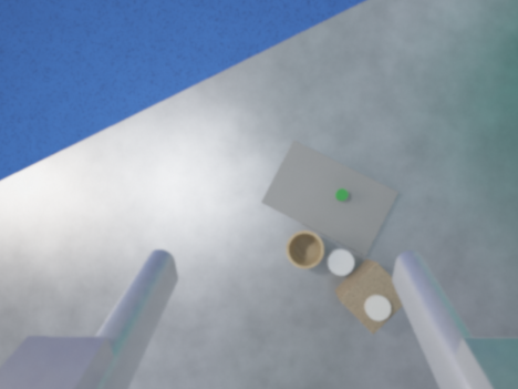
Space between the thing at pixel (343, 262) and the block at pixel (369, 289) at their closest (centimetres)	0.8
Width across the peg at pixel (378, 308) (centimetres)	2.8
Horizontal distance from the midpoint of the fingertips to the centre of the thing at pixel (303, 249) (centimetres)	0.5
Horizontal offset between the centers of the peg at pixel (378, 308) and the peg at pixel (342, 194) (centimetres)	14.2
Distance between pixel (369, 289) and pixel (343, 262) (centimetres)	5.3
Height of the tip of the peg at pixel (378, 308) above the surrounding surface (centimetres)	0.8
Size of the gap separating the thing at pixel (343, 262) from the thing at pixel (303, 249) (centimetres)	0.9
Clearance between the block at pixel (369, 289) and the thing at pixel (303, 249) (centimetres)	4.5
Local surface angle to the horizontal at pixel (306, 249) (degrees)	0
